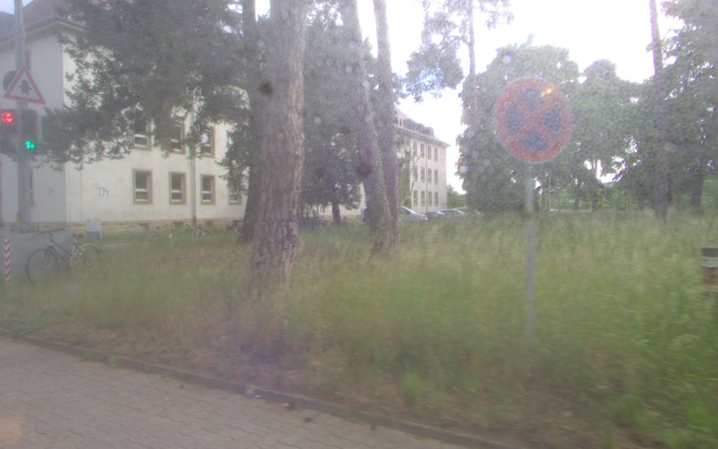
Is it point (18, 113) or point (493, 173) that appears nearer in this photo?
point (18, 113)

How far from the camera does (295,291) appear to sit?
562 cm

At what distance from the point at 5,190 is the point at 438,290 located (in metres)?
35.5

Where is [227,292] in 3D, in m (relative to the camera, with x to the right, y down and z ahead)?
(-1.49, 0.74, 5.55)

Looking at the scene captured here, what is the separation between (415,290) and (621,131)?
43.5m

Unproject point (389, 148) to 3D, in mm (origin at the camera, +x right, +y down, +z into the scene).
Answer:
(702, -1738, 11827)

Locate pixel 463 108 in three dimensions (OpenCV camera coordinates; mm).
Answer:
(11134, -11836, 53877)

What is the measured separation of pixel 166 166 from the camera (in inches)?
1326

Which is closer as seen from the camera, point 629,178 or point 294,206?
point 294,206

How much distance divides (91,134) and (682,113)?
1740 inches

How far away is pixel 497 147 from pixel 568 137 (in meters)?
46.2

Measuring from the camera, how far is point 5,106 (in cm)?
3058

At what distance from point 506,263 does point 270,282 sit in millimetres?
2587

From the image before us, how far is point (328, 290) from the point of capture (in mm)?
5006

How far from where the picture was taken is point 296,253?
5.89 metres

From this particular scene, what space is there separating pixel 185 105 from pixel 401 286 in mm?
5627

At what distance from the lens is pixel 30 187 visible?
30146mm

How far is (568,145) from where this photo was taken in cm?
367

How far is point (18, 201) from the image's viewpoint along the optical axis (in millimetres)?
30091

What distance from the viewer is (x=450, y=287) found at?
465 centimetres

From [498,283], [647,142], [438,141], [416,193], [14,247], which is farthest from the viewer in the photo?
[438,141]

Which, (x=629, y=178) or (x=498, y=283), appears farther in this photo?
(x=629, y=178)

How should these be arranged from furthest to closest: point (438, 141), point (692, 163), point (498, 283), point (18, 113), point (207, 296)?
point (438, 141) > point (692, 163) > point (18, 113) > point (207, 296) > point (498, 283)
